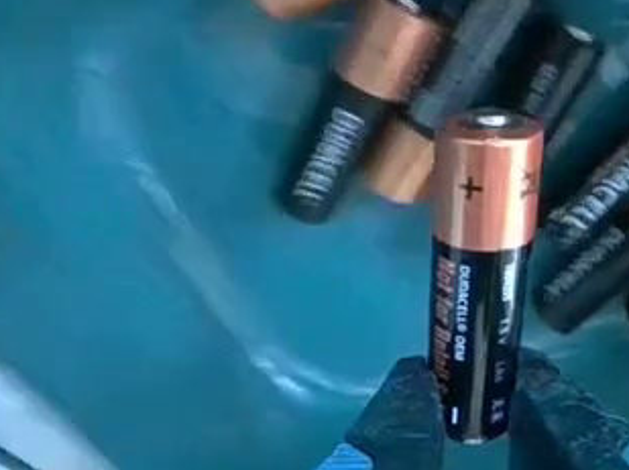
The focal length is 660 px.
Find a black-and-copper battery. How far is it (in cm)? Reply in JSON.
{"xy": [489, 139], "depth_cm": 7.9}
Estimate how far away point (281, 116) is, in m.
0.14
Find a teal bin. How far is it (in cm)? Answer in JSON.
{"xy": [33, 88], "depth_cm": 14.7}
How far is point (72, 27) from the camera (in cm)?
13.8
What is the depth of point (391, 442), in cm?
7.3
